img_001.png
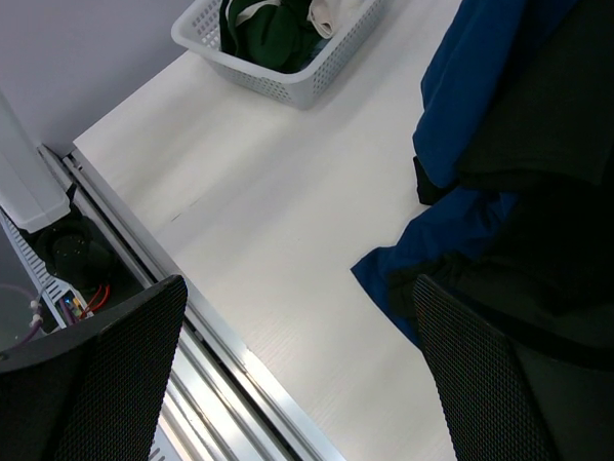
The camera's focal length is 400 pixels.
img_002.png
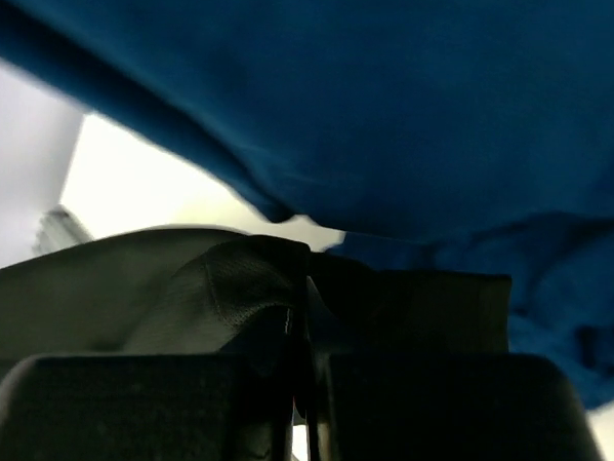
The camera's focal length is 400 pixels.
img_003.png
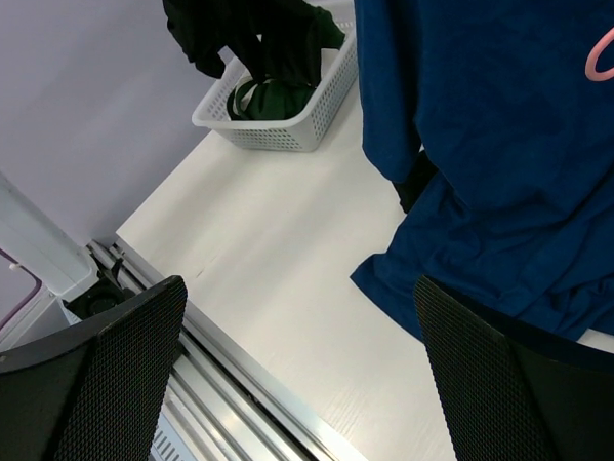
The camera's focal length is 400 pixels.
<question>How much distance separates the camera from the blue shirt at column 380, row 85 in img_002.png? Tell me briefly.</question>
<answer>I'd say 126 mm.</answer>
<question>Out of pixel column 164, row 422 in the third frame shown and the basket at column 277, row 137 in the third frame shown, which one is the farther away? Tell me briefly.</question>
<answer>I'd go with the basket at column 277, row 137 in the third frame shown.</answer>
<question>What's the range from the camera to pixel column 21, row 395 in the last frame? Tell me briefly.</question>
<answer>Pixel column 21, row 395 in the last frame sits about 63 mm away.</answer>
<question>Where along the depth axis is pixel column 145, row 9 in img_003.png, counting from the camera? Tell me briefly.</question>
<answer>It's 745 mm away.</answer>
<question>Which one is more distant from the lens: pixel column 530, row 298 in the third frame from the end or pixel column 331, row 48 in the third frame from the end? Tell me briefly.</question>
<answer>Pixel column 331, row 48 in the third frame from the end, by depth.</answer>
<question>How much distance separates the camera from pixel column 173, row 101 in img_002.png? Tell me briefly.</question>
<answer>Depth: 111 mm.</answer>
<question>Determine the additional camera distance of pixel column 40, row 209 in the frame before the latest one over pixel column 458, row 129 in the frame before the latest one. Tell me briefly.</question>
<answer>The gap is 575 mm.</answer>
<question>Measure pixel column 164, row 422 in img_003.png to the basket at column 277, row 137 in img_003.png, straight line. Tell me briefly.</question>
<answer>Roughly 463 mm in a straight line.</answer>
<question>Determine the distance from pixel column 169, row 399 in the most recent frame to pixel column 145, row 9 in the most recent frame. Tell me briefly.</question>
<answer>My estimate is 687 mm.</answer>
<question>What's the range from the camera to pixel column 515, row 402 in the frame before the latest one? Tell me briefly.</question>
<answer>31 mm from the camera.</answer>
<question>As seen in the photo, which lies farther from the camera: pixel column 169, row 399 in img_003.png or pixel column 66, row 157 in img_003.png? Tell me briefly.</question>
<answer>Pixel column 66, row 157 in img_003.png lies farther out.</answer>
